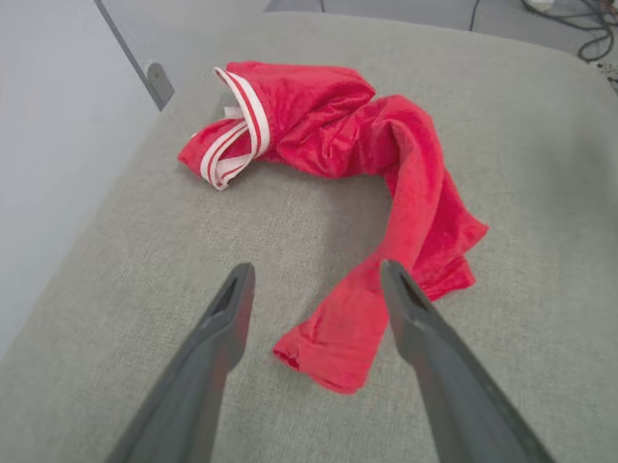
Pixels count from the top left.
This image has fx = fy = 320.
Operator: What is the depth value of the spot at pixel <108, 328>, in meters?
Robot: 0.252 m
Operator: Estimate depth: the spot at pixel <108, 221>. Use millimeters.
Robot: 305 mm
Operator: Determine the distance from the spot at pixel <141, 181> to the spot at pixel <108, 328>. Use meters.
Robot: 0.146 m
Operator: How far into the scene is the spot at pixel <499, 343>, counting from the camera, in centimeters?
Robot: 23.8 cm
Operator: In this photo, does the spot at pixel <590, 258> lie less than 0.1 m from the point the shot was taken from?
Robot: Nope
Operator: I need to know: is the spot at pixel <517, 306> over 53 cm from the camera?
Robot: Nope
